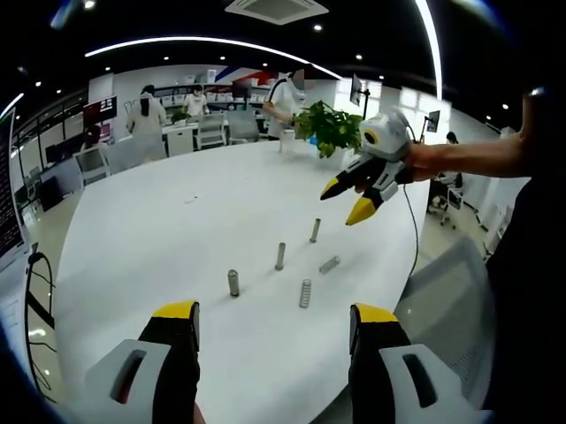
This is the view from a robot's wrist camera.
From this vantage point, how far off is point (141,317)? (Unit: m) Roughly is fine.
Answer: Roughly 0.21 metres
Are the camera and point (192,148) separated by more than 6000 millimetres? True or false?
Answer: False
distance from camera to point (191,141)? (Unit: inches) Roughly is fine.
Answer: Roughly 100 inches
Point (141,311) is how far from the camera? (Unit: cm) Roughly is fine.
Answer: Roughly 22 centimetres
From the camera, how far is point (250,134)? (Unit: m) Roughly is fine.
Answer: Roughly 2.20 metres
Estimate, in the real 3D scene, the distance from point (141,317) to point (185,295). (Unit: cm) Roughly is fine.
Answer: Roughly 9 centimetres
